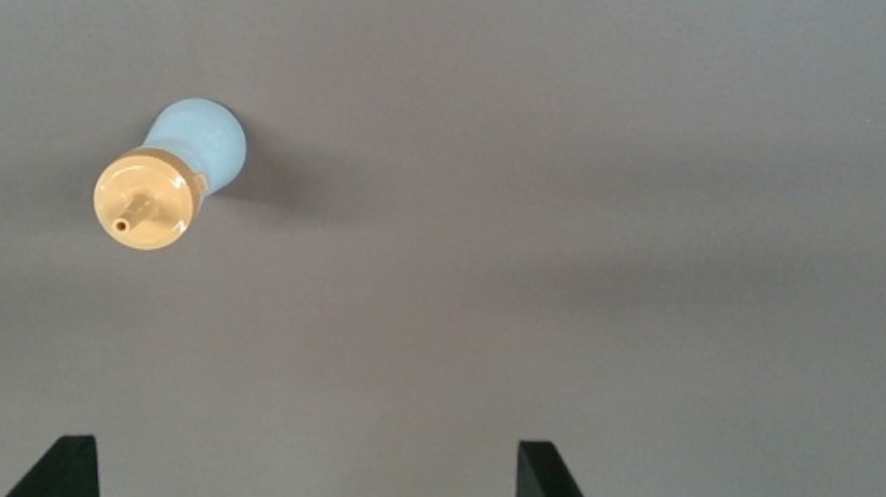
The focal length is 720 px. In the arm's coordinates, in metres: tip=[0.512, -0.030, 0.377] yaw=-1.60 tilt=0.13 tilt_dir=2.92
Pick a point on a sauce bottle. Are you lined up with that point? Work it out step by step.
Sauce bottle: pixel (163, 183)
Going straight down, the gripper lands at: (352, 153)
Gap right in the picture: about -0.096 m
Gap up in the picture: about 0.014 m (as if seen from straight overhead; perspective puts the point's pixel below the landing spot)
Picture right, in the arm's axes = (cos(yaw), sin(yaw)) = (cos(-1.60), sin(-1.60)) = (-0.029, -1.000)
Picture up, in the arm's axes = (-sin(yaw), cos(yaw)) = (1.000, -0.029)
Move = gap right * picture right + gap up * picture up = -0.096 * (-0.029, -1.000) + 0.014 * (1.000, -0.029) = (0.017, 0.096) m
New position = tip + move = (0.512, -0.030) + (0.017, 0.096) = (0.529, 0.066) m
Distance to move = sqrt(0.017^2 + 0.096^2) = 0.097 m
Lined up (within 0.02 m)? 0.097 >= 0.02, so no
